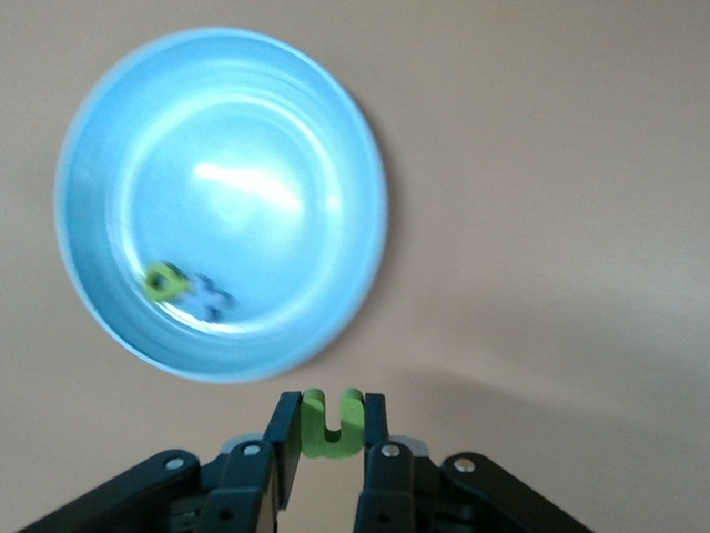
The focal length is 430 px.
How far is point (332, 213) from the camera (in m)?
0.252
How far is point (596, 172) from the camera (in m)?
0.233
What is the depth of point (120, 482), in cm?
10.2
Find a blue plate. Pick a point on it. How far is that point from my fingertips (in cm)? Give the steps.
Where the fingertips would meet: pixel (331, 434), depth ≈ 16.4 cm
Blue plate: pixel (223, 191), depth ≈ 26.6 cm
Ahead = object depth - fingertip depth = 26.6 - 16.4 = 10.2 cm
Right of the fingertips ≈ -7.3 cm
Down from the fingertips ≈ -11.2 cm
Distance = √(ahead² + right² + down²) = √(10.2² + (-7.3)² + (-11.2)²) = 16.8 cm
